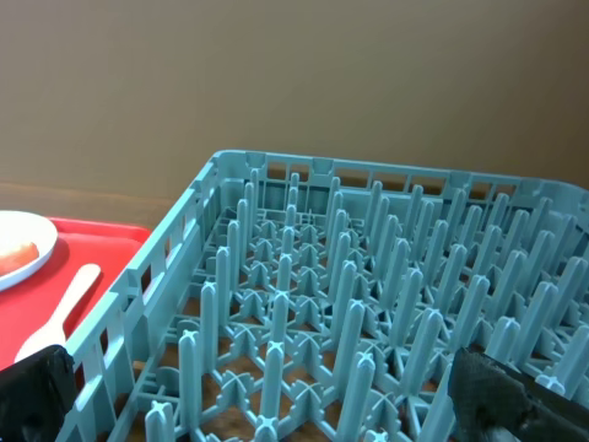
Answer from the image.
Looking at this photo, is point (86, 360) or the tray at pixel (7, 312) farther from where the picture was taken?
the tray at pixel (7, 312)
Find the real distance, not the image one, between point (482, 163) and the tray at pixel (7, 312).
24.0 inches
Can you estimate how far point (549, 107) is from point (189, 217)?
19.2 inches
quick q: point (49, 230) farther from cam than point (482, 163)? True or false?
false
